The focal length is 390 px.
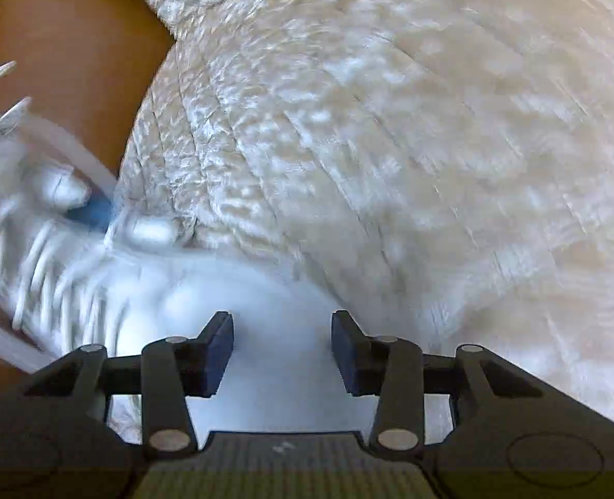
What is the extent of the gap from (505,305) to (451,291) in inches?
1.04

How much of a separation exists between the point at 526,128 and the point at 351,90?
109mm

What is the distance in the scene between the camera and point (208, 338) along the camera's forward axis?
112mm

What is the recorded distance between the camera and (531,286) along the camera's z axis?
148 mm

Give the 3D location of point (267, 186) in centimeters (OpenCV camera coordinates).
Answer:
(-2.6, -4.1, 24.7)

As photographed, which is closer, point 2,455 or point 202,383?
point 2,455

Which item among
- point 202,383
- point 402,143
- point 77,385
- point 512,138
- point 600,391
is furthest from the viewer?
point 402,143

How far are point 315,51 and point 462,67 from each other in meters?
0.12

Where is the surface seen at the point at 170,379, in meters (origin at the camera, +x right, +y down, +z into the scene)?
(-0.029, 0.028, 0.077)

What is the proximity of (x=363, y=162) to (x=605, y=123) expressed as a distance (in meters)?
0.13

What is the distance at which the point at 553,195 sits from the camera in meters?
0.15

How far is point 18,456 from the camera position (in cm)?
4.5

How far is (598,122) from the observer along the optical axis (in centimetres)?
13.6

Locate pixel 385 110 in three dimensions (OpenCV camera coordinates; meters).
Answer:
(0.045, -0.078, 0.204)

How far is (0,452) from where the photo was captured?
0.143 ft

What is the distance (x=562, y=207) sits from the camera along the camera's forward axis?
144mm

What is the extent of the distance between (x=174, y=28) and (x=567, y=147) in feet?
1.62

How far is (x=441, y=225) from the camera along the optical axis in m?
0.18

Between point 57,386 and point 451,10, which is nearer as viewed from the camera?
point 57,386

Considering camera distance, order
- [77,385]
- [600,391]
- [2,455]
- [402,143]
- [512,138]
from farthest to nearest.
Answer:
[402,143] > [512,138] > [600,391] > [77,385] > [2,455]

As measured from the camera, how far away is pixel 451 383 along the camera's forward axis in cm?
9.0

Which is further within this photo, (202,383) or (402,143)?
(402,143)
